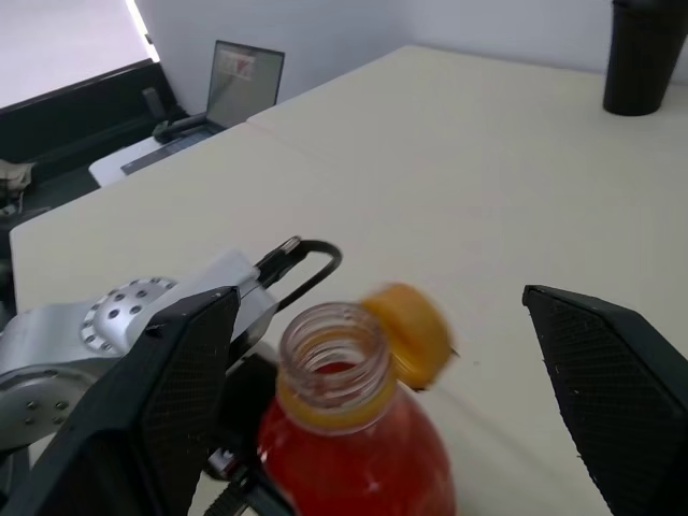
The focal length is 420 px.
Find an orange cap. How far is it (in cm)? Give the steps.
Location: (406, 335)
Edge pixels: (390, 284), (436, 378)
Apparent size = √((436 - 390)² + (378 - 284)²) = 105 px
Actual size ≈ 3.1 cm
Depth = focal length × actual size / apparent size = 420 × 3.1 / 105 = 12.4 cm
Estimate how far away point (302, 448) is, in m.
0.115
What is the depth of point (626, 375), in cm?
6.8
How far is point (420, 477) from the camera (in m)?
0.120
